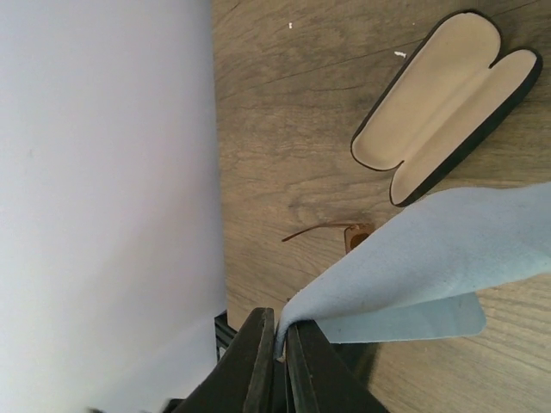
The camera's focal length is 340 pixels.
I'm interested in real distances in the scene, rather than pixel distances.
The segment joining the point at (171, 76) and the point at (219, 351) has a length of 60.6 cm.
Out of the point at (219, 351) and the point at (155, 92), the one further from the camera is the point at (219, 351).
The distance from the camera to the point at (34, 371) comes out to 55.3 cm.
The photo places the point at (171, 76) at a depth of 64.4 cm.
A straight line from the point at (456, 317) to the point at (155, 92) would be 63.1 cm long.
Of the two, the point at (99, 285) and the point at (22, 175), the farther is the point at (99, 285).
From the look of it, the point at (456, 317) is 13.3 cm from the camera.
